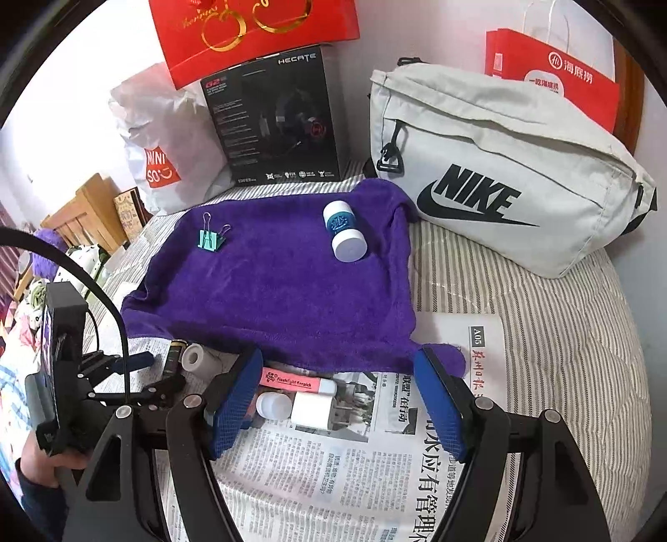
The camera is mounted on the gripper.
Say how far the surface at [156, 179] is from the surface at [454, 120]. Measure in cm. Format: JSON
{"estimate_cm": 47.7}
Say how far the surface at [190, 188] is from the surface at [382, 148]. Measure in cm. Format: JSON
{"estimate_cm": 35.1}
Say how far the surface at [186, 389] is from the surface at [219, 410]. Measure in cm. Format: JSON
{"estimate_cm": 20.0}
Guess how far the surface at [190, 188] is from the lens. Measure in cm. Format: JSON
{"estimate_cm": 39.6}
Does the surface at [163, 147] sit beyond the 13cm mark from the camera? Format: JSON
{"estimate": true}
